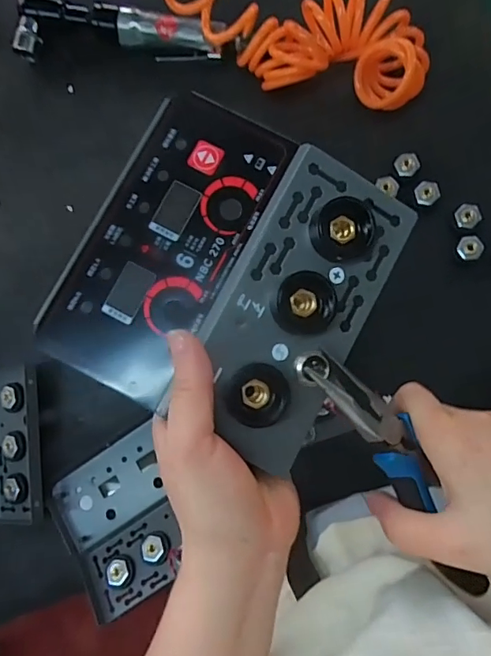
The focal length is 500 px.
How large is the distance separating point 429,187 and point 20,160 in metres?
0.457

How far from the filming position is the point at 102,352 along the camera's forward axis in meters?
0.246

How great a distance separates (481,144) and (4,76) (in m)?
0.549

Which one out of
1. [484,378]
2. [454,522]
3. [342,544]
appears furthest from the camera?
[484,378]

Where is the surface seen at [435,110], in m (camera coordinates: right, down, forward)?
(0.198, -0.226, 0.518)

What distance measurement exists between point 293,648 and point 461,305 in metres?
0.366

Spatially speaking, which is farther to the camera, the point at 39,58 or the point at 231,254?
the point at 39,58

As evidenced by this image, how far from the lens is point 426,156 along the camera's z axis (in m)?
0.528

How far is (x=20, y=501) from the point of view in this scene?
0.505 m

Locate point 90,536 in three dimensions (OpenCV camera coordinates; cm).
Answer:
(-16.2, 21.7, 52.0)

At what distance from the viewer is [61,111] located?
23.04 inches

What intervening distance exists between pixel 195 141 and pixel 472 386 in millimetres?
394

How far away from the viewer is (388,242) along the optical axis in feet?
0.856

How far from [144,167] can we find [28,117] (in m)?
0.421

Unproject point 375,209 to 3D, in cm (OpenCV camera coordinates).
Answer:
(6.8, -6.2, 26.0)

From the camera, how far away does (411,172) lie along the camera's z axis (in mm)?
497

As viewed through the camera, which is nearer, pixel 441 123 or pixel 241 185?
pixel 241 185

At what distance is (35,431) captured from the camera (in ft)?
1.648

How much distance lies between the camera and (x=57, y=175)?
58.1cm

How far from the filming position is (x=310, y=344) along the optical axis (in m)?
0.250

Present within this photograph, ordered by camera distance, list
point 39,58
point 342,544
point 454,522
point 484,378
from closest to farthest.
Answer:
point 454,522 < point 342,544 < point 484,378 < point 39,58

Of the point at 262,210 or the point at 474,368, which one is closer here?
the point at 262,210

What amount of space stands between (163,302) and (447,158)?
401mm
